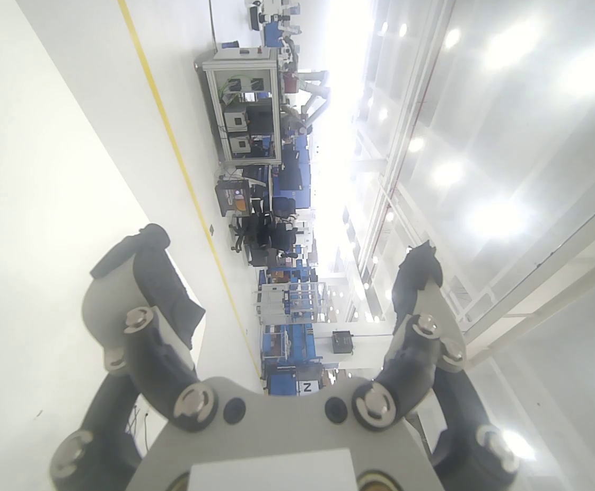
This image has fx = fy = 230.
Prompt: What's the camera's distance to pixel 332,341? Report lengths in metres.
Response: 7.33

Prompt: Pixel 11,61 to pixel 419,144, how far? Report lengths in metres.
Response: 6.76

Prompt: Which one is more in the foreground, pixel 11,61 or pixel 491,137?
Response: pixel 11,61

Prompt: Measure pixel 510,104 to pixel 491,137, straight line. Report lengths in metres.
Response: 0.52

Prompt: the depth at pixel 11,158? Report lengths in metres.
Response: 0.28

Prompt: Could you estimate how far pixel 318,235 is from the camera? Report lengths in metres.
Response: 6.89

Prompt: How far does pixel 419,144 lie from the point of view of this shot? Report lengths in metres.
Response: 5.75

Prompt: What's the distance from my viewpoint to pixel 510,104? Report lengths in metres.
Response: 3.84

